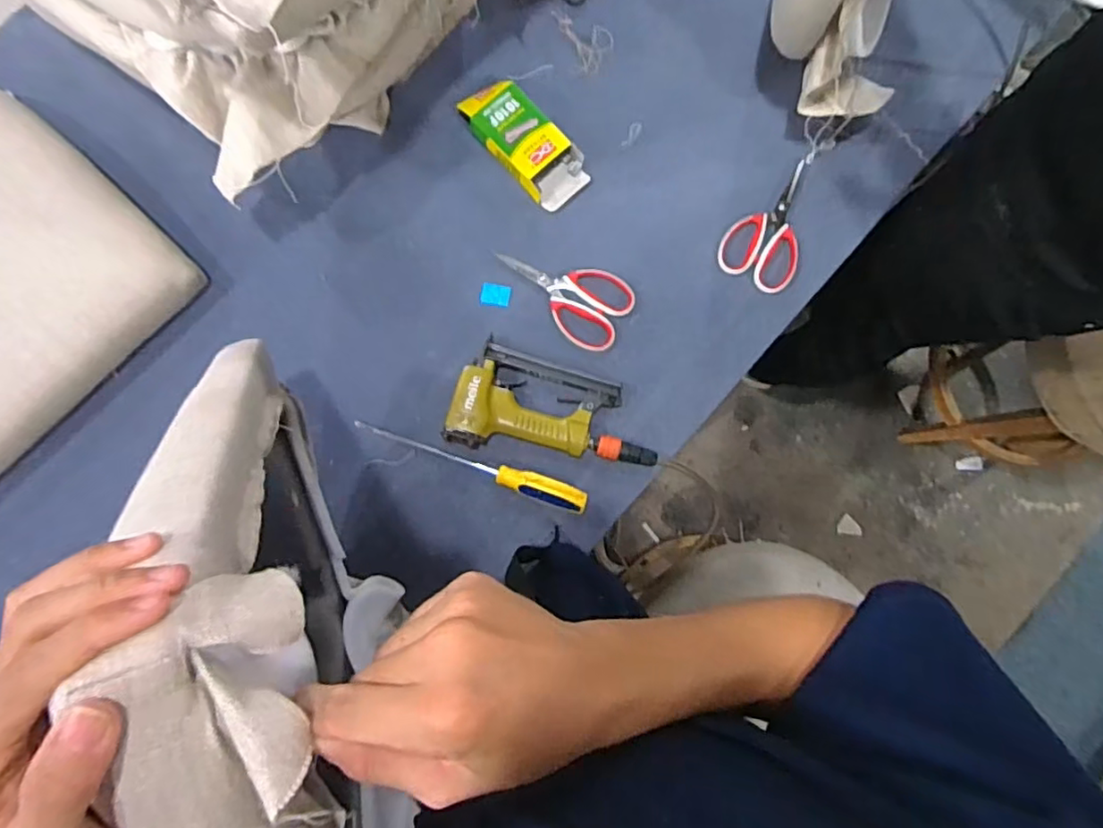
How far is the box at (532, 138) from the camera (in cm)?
78.9
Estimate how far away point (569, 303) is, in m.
0.779
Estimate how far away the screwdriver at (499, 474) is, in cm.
74.9
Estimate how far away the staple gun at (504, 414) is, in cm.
75.5
